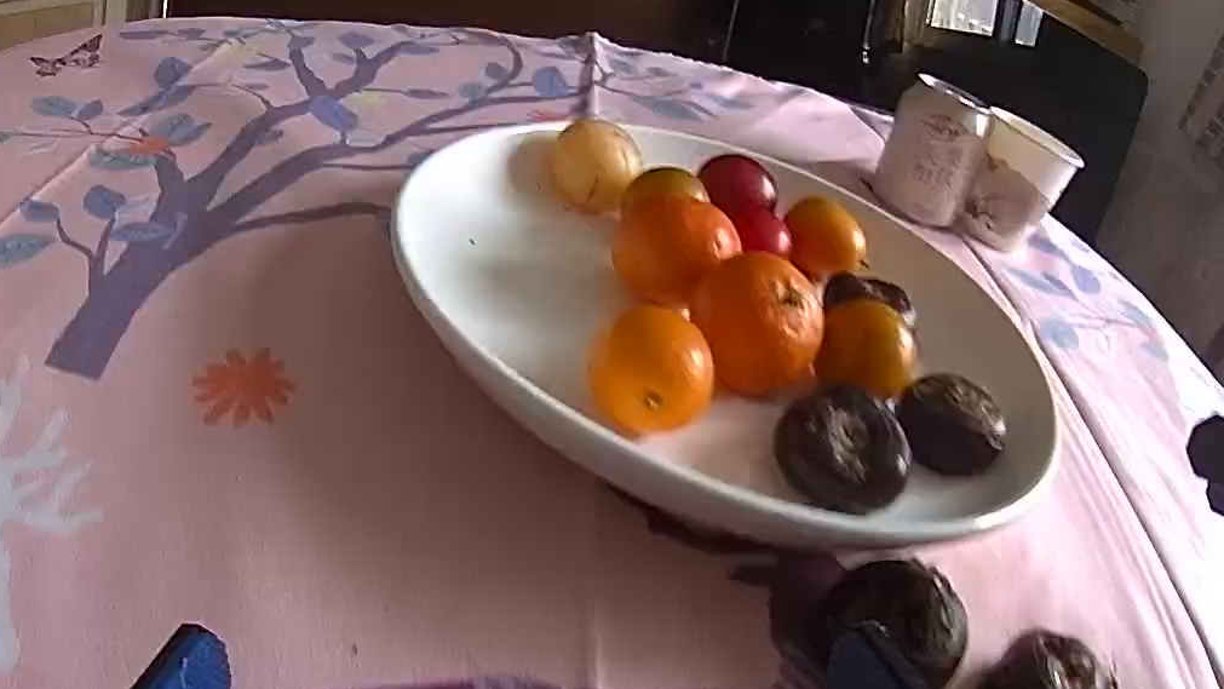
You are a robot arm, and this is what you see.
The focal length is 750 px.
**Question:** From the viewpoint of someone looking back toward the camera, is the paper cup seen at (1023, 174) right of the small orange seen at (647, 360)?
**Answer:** no

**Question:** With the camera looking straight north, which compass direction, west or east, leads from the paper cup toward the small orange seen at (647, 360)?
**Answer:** west

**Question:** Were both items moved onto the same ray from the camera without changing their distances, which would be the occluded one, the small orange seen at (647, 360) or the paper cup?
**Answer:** the paper cup

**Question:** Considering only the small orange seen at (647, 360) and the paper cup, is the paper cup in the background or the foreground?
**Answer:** the background

